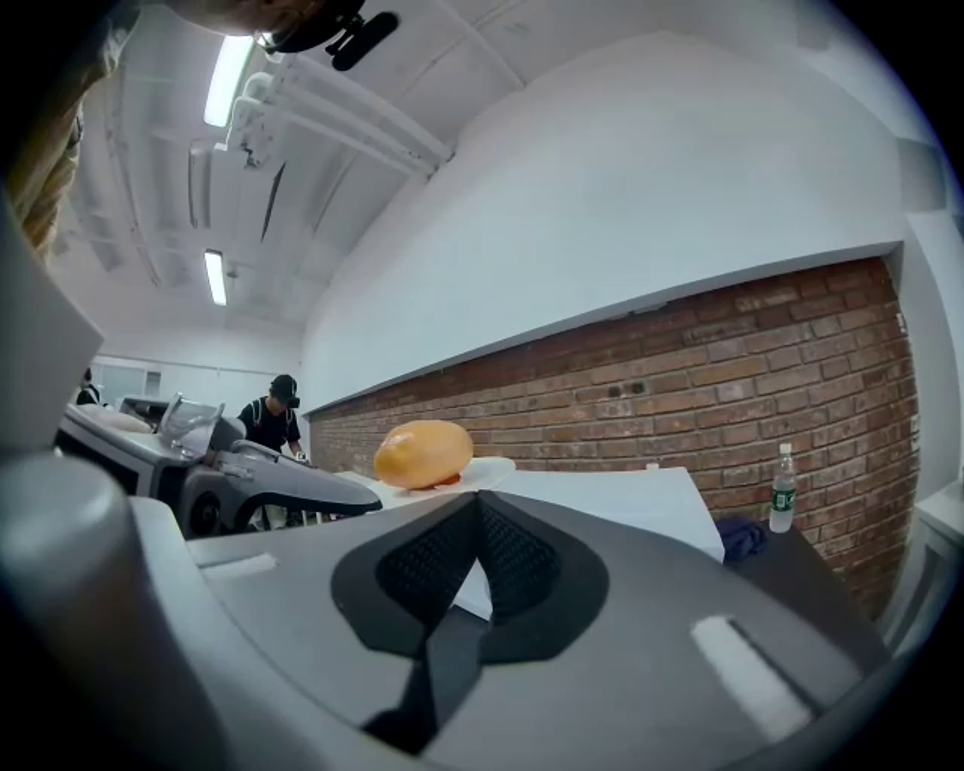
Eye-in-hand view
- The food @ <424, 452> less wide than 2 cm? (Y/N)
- N
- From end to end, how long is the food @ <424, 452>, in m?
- 0.090 m
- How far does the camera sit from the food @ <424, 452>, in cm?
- 18.2 cm
